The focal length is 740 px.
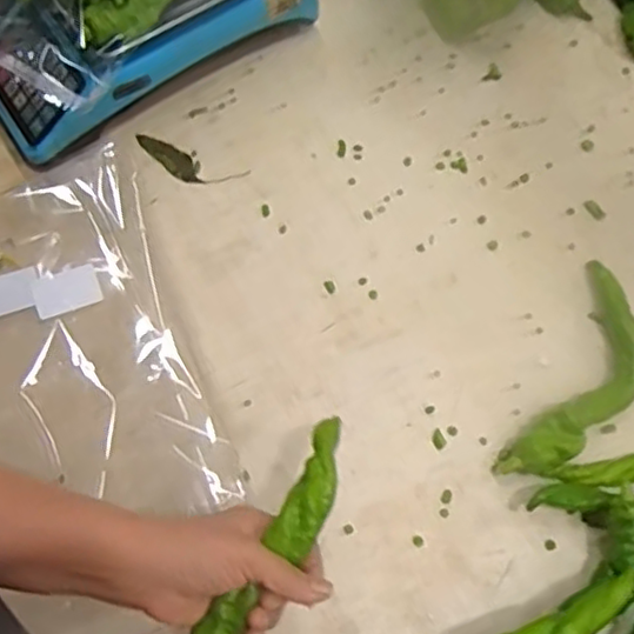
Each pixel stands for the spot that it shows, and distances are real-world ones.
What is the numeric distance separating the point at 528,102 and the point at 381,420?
366 mm

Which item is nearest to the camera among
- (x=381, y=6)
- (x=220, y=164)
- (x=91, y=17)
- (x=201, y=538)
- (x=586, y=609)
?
(x=201, y=538)

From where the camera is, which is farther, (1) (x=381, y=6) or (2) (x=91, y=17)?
(1) (x=381, y=6)

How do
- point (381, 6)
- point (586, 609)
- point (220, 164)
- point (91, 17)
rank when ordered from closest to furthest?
point (586, 609) → point (91, 17) → point (220, 164) → point (381, 6)

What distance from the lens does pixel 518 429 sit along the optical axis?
25.28 inches

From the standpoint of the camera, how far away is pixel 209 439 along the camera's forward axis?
2.019 ft

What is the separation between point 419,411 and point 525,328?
127 mm

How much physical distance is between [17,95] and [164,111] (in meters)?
0.149

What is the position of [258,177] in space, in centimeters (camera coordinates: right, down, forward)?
(-6.0, -13.8, 71.8)

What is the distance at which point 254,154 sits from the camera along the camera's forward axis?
73.3 centimetres

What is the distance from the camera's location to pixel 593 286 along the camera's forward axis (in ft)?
2.285

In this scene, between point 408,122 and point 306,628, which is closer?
point 306,628

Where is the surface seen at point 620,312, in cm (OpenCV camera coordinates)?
(25.8, -0.5, 66.8)

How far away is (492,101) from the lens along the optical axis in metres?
0.767

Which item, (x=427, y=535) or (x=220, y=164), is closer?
(x=427, y=535)

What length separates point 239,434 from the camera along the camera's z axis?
2.046 feet

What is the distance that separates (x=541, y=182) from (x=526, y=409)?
0.229 m

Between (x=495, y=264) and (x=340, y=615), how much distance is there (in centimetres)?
34.1

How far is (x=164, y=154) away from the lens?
2.377 feet

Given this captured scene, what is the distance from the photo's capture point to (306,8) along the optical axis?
2.428 feet

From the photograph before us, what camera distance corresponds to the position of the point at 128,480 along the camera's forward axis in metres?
0.602

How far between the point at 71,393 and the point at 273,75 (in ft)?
1.274

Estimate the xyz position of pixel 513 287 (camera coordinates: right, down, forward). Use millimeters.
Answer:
(177, -28, 700)
